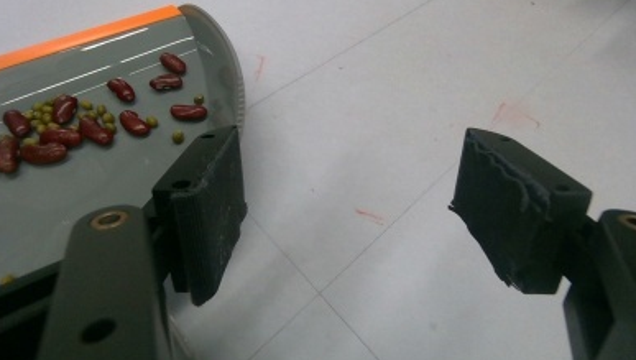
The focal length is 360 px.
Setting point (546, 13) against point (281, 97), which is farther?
point (546, 13)

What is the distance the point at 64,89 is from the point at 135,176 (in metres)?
0.064

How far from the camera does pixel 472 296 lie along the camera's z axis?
0.148 meters

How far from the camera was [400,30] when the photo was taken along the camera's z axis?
0.225 m

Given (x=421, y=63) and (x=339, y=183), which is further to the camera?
(x=421, y=63)

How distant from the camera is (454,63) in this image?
215 millimetres

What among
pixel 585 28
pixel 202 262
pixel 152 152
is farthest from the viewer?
pixel 585 28

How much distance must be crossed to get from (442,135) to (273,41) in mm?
110

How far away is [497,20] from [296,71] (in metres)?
0.148

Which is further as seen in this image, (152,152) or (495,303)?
(152,152)

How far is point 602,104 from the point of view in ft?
0.689

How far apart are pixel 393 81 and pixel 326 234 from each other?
10.1cm

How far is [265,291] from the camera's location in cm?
14.1

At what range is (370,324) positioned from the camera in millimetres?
139

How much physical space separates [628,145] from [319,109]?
0.177 metres

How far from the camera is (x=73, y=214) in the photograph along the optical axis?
150 mm

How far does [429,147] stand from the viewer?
18.3 cm

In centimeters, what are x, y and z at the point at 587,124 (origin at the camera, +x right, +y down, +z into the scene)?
(15.7, -3.3, 20.1)

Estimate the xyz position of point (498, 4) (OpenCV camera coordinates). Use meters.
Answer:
(0.128, -0.124, 0.249)

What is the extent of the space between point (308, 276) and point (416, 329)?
0.048 meters

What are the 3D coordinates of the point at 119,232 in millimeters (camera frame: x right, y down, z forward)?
(-38, 10, 70)

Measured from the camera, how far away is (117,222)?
2.88 inches

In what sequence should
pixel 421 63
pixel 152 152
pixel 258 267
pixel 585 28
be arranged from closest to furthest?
pixel 258 267 → pixel 152 152 → pixel 421 63 → pixel 585 28
